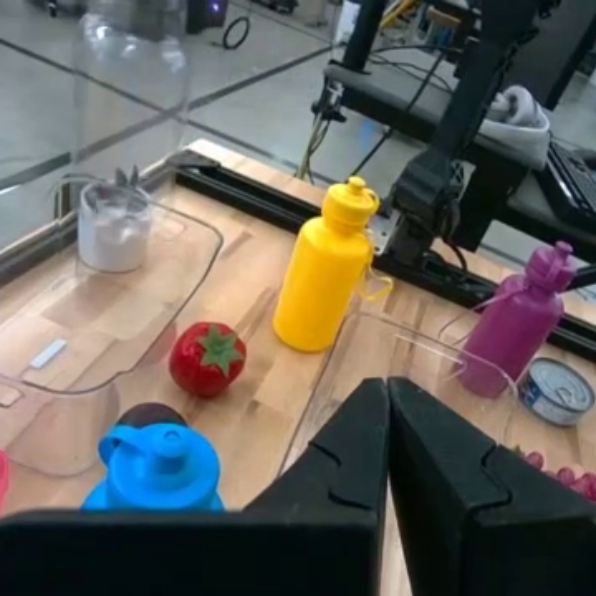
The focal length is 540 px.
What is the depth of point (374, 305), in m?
0.707
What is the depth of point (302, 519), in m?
0.035
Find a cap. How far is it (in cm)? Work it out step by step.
Pixel: (351, 201)
Edge pixels: (328, 192), (375, 210)
Size in pixels = √((375 - 328)² + (210 - 192)²) = 50 px
Actual size ≈ 4.7 cm
Distance = focal length × actual size / size in pixels = 540 × 4.7 / 50 = 50.8 cm
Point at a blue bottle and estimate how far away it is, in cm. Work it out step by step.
Pixel: (159, 457)
Edge pixels: (107, 466), (218, 467)
Size in pixels = √((218 - 107)² + (467 - 466)²) = 111 px
Actual size ≈ 4.6 cm
Distance = focal length × actual size / size in pixels = 540 × 4.6 / 111 = 22.4 cm
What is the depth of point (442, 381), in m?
0.619
